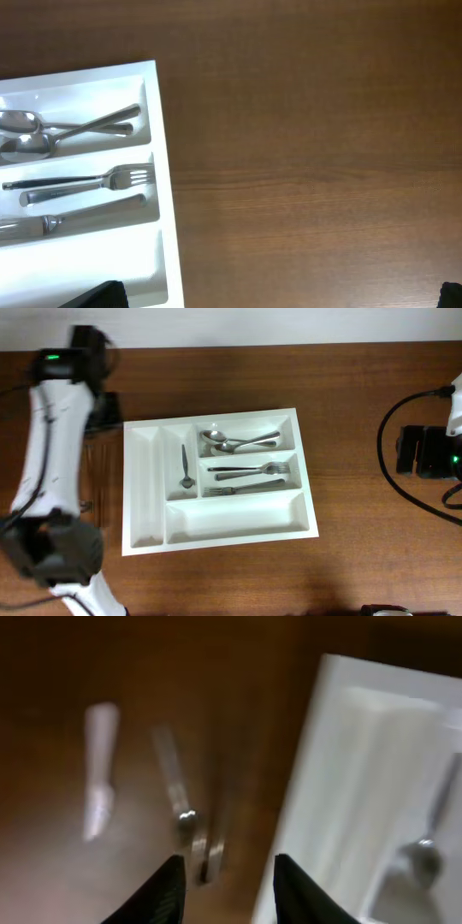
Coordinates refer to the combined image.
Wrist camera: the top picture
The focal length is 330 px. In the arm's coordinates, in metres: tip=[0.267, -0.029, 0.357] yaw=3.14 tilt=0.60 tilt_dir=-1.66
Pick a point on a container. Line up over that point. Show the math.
Container: at (160, 180)
Going straight down, the gripper lands at: (264, 246)
Offset right in the image ≈ -0.136 m
Offset up in the image ≈ 0.086 m
Image right, in the arm's axes = (cos(yaw), sin(yaw)) = (cos(3.14), sin(3.14)) = (-1.000, 0.002)
Image up, in the arm's axes = (-sin(yaw), cos(yaw)) = (-0.002, -1.000)
Move = offset right × image right + offset up × image up = -0.136 × (-1.000, 0.002) + 0.086 × (-0.002, -1.000) = (0.136, -0.086) m
New position = tip + move = (0.267, -0.029) + (0.136, -0.086) = (0.403, -0.115) m
Length of the move = √(0.136² + (-0.086)²) = 0.161 m
Lined up before moving (within 0.02 m)? 0.161 ≥ 0.02, so no
